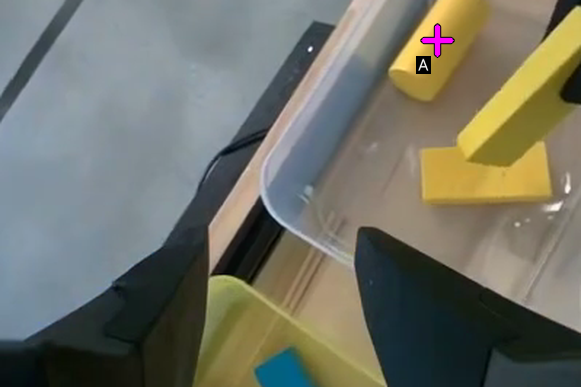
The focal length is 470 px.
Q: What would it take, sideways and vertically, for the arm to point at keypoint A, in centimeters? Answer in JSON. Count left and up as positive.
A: {"left_cm": -9, "up_cm": 3}
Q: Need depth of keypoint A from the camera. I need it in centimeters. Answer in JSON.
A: {"value_cm": 26}
